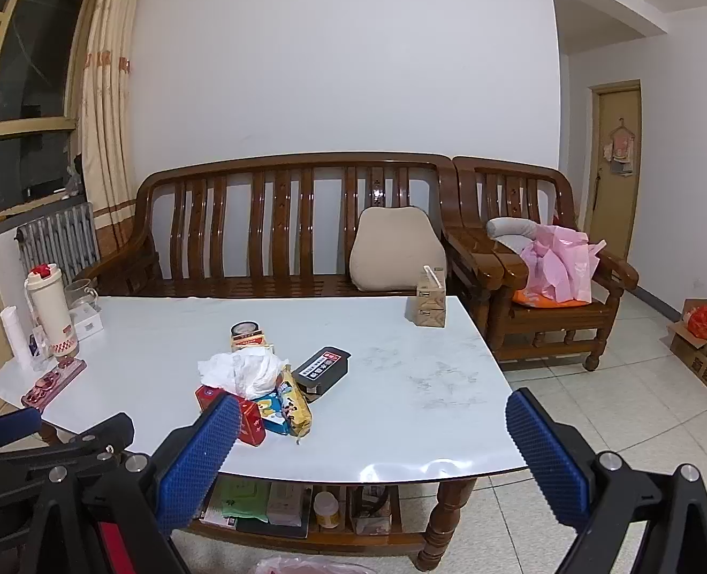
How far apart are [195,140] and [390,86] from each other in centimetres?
105.1

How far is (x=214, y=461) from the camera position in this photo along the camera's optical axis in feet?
0.292

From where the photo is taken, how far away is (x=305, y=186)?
1542mm

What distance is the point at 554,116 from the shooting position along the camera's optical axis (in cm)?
142.7

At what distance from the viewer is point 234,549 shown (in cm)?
60.1

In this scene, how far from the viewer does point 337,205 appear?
1.602 meters

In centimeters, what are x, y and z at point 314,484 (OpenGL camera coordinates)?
(-4.7, -21.8, -31.8)

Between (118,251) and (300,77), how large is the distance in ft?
4.088

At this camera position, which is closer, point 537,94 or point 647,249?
point 537,94

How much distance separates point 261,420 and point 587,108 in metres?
3.909

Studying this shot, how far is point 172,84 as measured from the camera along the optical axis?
1.367 meters

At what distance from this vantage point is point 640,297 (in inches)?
78.06

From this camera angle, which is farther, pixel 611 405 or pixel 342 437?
pixel 611 405

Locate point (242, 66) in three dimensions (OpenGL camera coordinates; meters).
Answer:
(-0.599, 1.154, -1.367)

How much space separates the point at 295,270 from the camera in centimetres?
159.7

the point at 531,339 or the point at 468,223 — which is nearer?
the point at 531,339

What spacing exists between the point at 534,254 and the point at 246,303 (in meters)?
1.103

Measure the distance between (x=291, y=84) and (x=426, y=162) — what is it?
79.0 centimetres

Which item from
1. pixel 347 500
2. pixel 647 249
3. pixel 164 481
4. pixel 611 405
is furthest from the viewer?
pixel 647 249

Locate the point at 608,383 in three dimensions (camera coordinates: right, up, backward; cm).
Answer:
(114.7, -42.8, -111.1)

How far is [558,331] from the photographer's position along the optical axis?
119.6 cm

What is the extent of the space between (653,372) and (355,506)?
1.642m

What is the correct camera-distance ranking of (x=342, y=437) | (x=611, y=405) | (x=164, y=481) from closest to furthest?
(x=164, y=481) < (x=342, y=437) < (x=611, y=405)
